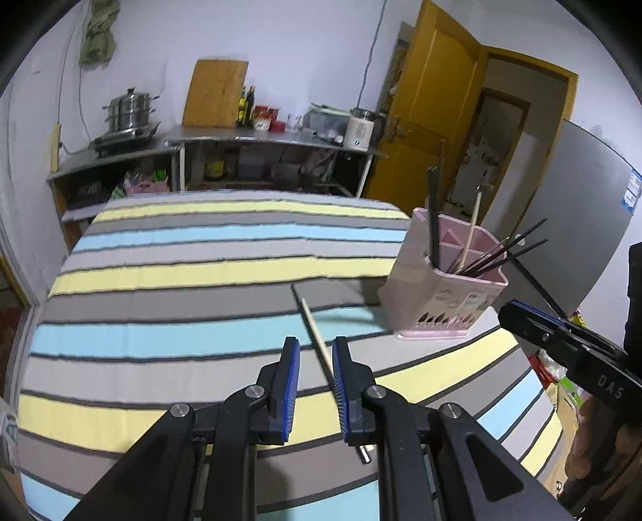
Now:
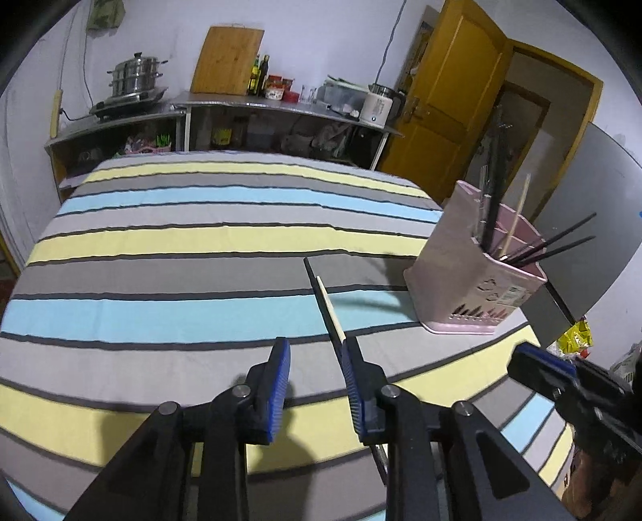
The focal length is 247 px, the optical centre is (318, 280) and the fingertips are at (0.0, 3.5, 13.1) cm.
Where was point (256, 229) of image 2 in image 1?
[250, 262]
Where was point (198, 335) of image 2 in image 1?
[209, 349]
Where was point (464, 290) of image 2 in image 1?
[425, 301]
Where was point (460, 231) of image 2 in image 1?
[418, 251]
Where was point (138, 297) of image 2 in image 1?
[159, 321]
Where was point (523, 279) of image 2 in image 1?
[480, 286]
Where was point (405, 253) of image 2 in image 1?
[380, 273]
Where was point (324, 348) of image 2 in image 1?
[309, 355]
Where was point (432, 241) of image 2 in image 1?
[399, 260]
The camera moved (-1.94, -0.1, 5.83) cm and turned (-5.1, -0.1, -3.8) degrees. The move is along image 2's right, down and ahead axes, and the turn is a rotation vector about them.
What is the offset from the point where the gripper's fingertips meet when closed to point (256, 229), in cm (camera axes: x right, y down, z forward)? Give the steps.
Same point in image 1: (250, 262)
Lens distortion: small
Without the rotation = (250, 262) rotated by (5.1, 0.1, 3.8) degrees = (252, 235)
Shift in y = 235 - 229 = 6 px, too small to triangulate
Depth ≈ 28.5 cm
Right of the camera ≈ -7.4 cm
Down from the camera ≈ -6.1 cm
From the fingertips = (right, down, depth) - fingertips = (-7.4, -6.1, 28.5) - (0.0, 3.5, 13.1) = (-7.4, -9.6, 15.4) cm
Between the fingers? no
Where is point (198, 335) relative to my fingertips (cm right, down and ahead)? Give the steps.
Same point in image 1: (209, 349)
Lens distortion: too large to triangulate
Depth ≈ 18.1 cm
Right of the camera ≈ -9.7 cm
Down from the camera ≈ 4.5 cm
From the fingertips = (right, down, depth) - fingertips = (-9.7, 4.5, 18.1) - (0.0, 3.5, 13.1) = (-9.7, 1.0, 5.0) cm
Between the fingers? no
